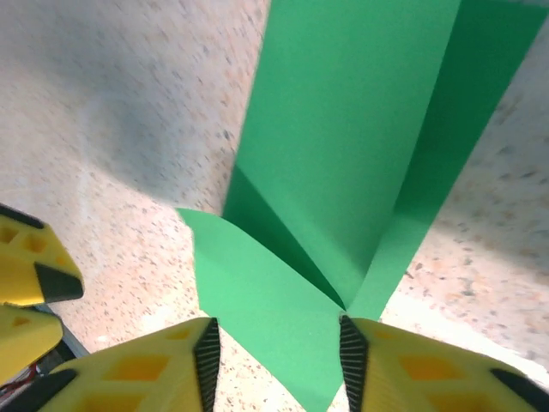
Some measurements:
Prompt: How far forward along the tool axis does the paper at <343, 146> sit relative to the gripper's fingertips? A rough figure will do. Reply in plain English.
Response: Around 66 millimetres forward.

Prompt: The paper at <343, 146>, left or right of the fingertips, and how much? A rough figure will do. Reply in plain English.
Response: 26 millimetres to the right.

